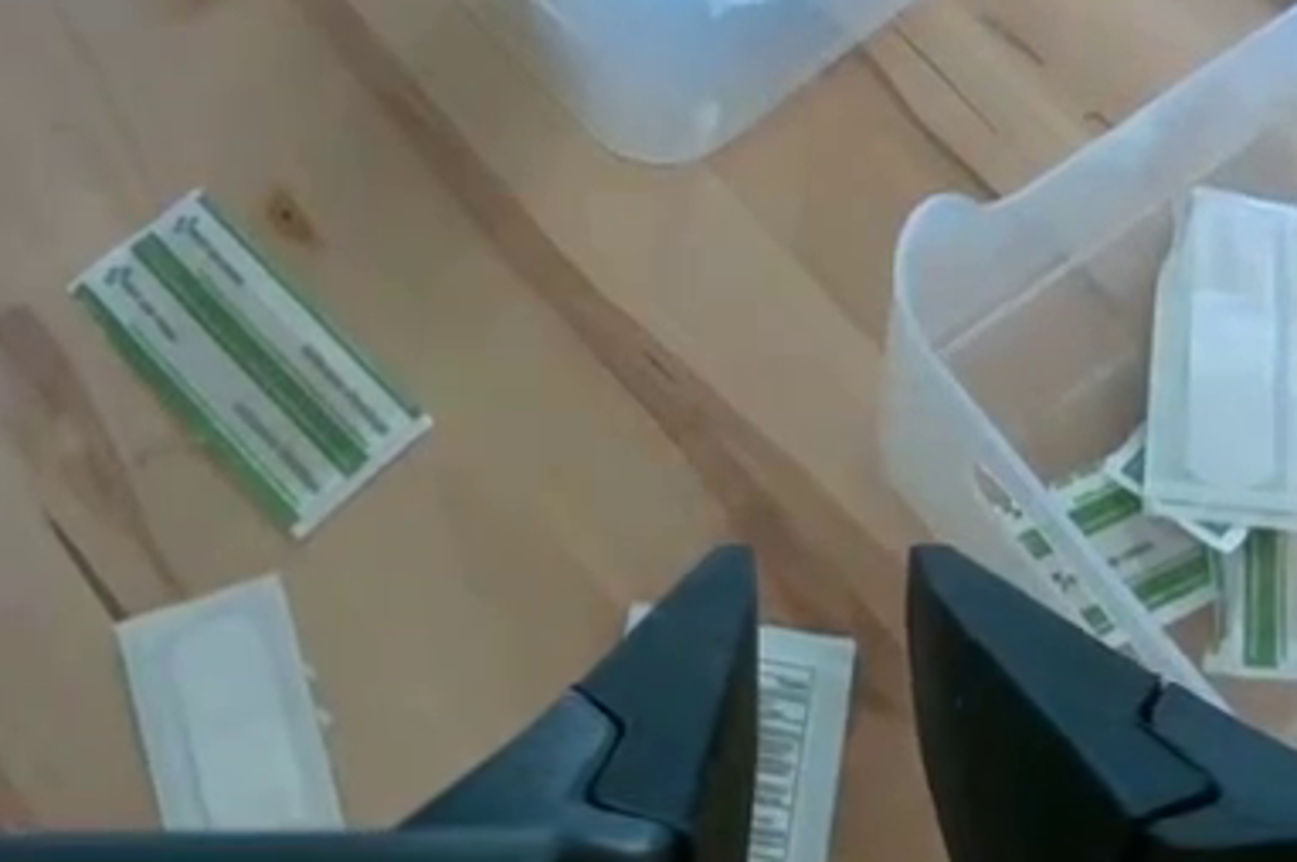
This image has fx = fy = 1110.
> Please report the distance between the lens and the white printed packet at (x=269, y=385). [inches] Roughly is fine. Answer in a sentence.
Looking through the camera, the white printed packet at (x=269, y=385) is about 10in away.
